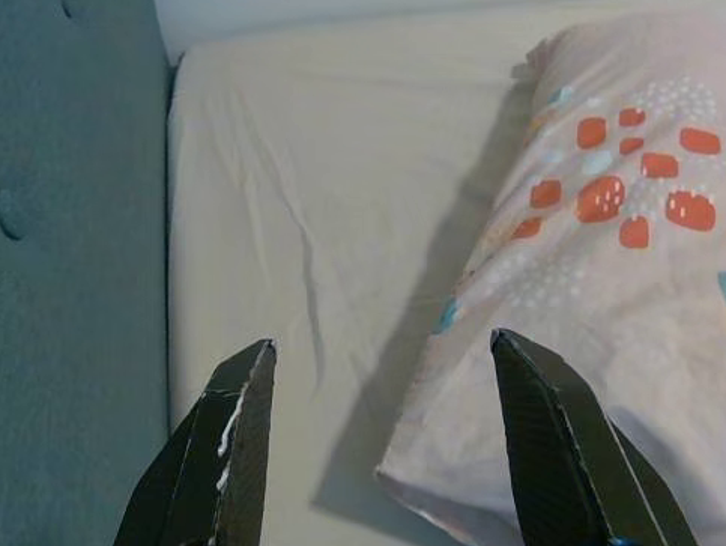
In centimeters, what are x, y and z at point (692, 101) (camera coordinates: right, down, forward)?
(26.4, -13.8, 49.6)

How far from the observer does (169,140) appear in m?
0.696

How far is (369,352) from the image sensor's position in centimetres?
49.8

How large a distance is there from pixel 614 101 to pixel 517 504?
1.631ft

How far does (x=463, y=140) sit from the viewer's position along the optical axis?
28.09 inches

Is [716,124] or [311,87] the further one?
[311,87]

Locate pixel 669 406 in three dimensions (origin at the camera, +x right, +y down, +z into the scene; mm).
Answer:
(166, 73, 339)

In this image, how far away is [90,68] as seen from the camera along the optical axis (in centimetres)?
40.8

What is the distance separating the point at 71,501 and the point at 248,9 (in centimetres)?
76.6

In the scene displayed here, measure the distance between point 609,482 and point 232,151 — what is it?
66.4cm

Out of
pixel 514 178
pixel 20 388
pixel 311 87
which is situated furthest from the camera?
pixel 311 87

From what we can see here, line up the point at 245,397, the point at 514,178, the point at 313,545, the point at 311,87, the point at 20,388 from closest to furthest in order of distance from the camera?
the point at 245,397 → the point at 20,388 → the point at 313,545 → the point at 514,178 → the point at 311,87

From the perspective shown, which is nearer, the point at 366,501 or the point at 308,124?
the point at 366,501

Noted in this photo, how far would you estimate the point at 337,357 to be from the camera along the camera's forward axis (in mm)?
494

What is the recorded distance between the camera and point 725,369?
0.350 meters

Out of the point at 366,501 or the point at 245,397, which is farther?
the point at 366,501

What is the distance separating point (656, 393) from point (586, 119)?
26.1 cm

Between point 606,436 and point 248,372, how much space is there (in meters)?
0.052

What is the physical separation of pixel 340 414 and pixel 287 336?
8.8cm

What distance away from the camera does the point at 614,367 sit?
353mm

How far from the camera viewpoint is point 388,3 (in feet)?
2.936

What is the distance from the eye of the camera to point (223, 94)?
0.773 m

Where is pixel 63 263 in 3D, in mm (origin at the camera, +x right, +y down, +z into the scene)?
(-146, -4, 291)
